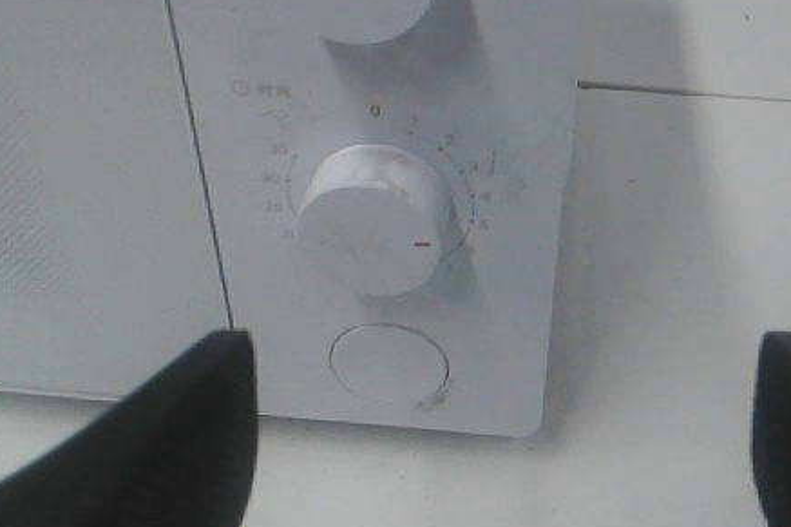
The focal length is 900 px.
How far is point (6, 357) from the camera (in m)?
0.283
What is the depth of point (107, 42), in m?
0.214
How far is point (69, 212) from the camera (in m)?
0.246
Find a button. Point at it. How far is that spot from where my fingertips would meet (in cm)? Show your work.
Where the fingertips would meet: at (510, 392), depth ~ 12.0 cm
Button: at (386, 363), depth ~ 26.9 cm
Forward = object depth - fingertip depth = 26.9 - 12.0 = 14.9 cm
Right of the fingertips ~ -3.7 cm
Down from the fingertips ~ 3.0 cm
Distance = sqrt(forward**2 + right**2 + down**2) = sqrt(14.9**2 + (-3.7)**2 + 3.0**2) = 15.6 cm
